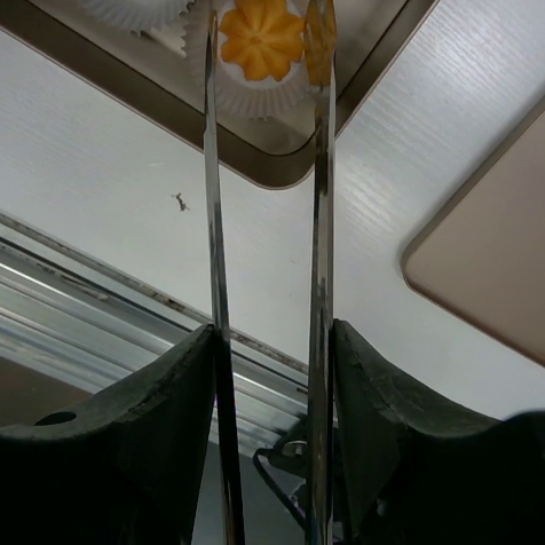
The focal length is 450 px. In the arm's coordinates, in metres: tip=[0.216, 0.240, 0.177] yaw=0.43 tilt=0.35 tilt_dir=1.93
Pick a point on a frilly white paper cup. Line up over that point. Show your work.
Frilly white paper cup: at (241, 97)
Going straight down, the gripper lands at: (276, 179)
Gap right in the image ≈ -0.017 m
Gap up in the image ≈ 0.052 m
Image right, in the arm's axes = (cos(yaw), sin(yaw)) = (cos(0.43), sin(0.43)) = (0.909, 0.417)
Image up, in the arm's axes = (-sin(yaw), cos(yaw)) = (-0.417, 0.909)
Move = gap right · image right + gap up · image up = -0.017 · (0.909, 0.417) + 0.052 · (-0.417, 0.909) = (-0.037, 0.040) m
Goal = tip + move = (0.216, 0.240) + (-0.037, 0.040) = (0.179, 0.280) m
Length of the move = √((-0.037)² + 0.040²) = 0.054 m
Already lined up (within 0.02 m)? 0.054 ≥ 0.02, so no
